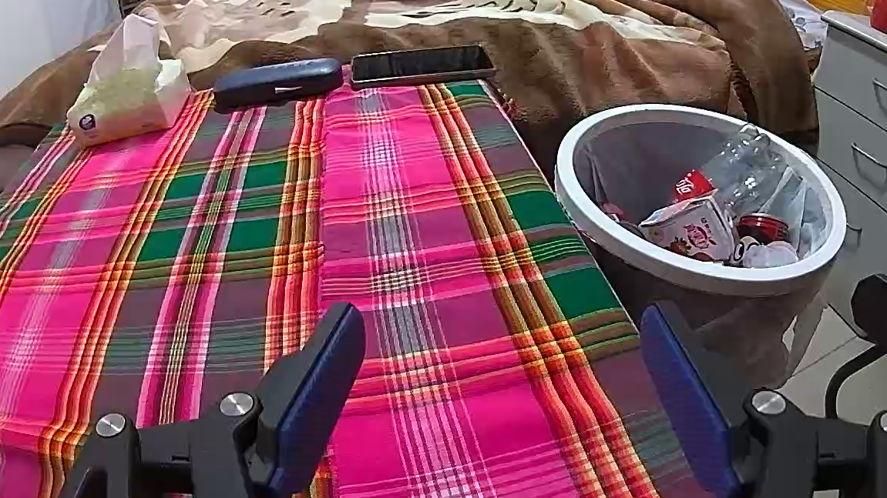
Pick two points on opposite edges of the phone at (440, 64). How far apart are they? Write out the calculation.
Real size ≈ 15.4 cm
Edges: (351, 72), (490, 60)
Size in pixels = sqrt((490 - 351)^2 + (72 - 60)^2) = 140 px
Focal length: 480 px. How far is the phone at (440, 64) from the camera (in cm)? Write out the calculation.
Distance from the camera = focal length * real size / size in pixels = 480 * 15.4 / 140 = 52.8 cm
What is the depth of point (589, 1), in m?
1.025
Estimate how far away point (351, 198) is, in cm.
31.6
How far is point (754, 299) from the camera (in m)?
0.261
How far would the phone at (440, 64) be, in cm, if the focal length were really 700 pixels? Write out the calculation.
Distance from the camera = focal length * real size / size in pixels = 700 * 15.4 / 140 = 77.0 cm
